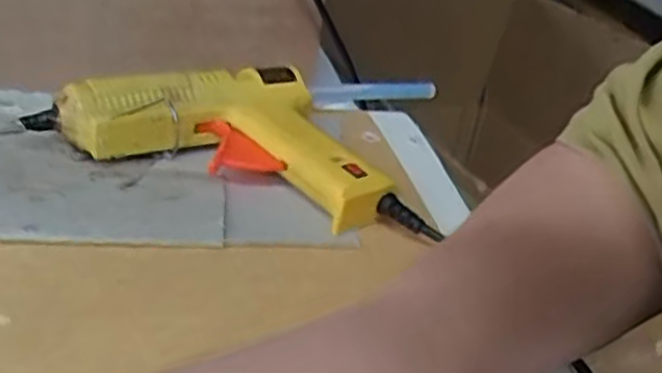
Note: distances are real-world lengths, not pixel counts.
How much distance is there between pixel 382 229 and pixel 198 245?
10.6 centimetres

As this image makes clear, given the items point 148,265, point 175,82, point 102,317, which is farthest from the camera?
point 175,82

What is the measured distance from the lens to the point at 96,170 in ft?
1.41

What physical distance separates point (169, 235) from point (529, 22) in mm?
1566

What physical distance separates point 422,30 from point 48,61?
3.457 ft

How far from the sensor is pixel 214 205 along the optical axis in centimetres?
41.5

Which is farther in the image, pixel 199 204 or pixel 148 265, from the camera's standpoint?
pixel 199 204

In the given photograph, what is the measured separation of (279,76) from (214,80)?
4.5 centimetres

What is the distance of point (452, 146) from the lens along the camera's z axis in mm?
1758

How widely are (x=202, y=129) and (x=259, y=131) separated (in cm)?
3.7

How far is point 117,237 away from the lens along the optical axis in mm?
377

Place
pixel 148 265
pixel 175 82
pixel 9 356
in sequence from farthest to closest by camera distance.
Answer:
pixel 175 82, pixel 148 265, pixel 9 356

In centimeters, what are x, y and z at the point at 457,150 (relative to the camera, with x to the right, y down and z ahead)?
(29.4, -8.2, 177.2)

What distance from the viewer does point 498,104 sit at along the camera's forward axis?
1.81 meters

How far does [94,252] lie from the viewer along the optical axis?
36.4 cm

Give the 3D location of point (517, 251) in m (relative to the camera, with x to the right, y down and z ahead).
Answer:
(0.062, 0.022, 0.252)

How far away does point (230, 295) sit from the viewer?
0.35 m

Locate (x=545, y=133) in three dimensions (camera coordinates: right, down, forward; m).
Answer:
(0.563, -0.136, 2.013)

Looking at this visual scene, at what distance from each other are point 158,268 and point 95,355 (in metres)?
0.07

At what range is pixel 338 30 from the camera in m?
0.78

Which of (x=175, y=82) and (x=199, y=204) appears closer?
(x=199, y=204)

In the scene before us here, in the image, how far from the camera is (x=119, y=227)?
1.251ft
